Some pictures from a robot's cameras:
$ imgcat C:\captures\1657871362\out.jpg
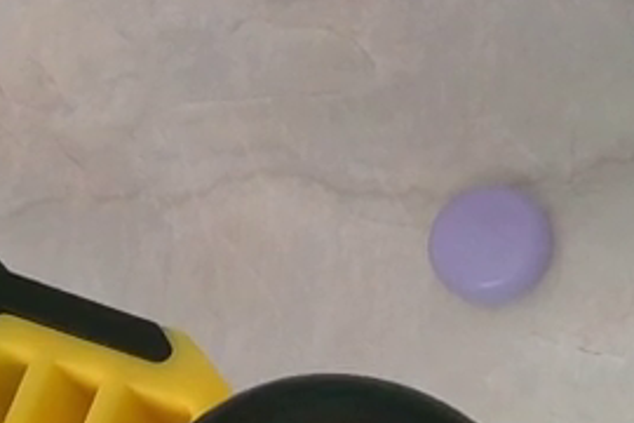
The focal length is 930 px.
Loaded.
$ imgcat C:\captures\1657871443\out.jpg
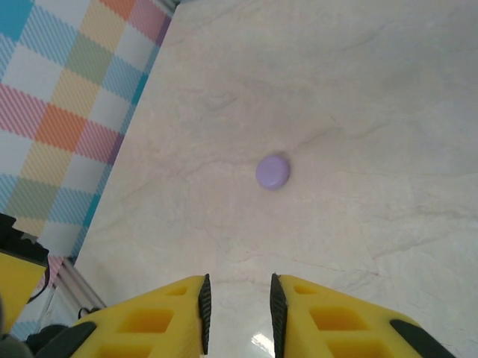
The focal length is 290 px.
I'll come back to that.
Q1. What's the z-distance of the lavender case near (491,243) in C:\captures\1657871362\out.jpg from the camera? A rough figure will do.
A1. 37 cm

